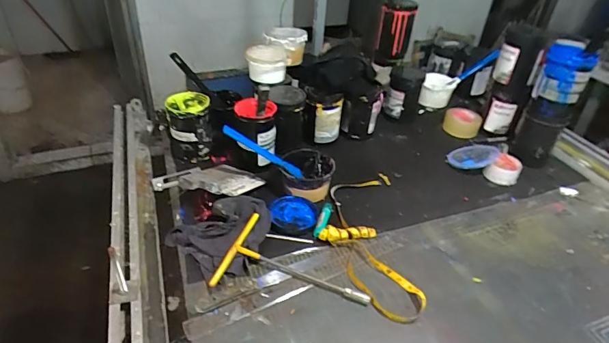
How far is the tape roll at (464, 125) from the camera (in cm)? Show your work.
Endpoints: (442, 122), (482, 122)
True span ≈ 12.7 cm
Apparent span = 482 - 442 = 40 px
Focal length ≈ 400 px
Depth = focal length * true span / apparent span = 400 * 12.7 / 40 = 127.0 cm
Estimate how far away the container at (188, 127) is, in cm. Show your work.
Endpoints: (188, 90), (191, 163)
True span ≈ 19.1 cm
Apparent span = sqrt((191 - 188)^2 + (163 - 90)^2) = 73 px
Depth = focal length * true span / apparent span = 400 * 19.1 / 73 = 104.7 cm
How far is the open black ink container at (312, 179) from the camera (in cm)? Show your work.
Endpoints: (279, 167), (330, 183)
True span ≈ 13.5 cm
Apparent span = sqrt((330 - 279)^2 + (183 - 167)^2) = 53 px
Depth = focal length * true span / apparent span = 400 * 13.5 / 53 = 101.9 cm
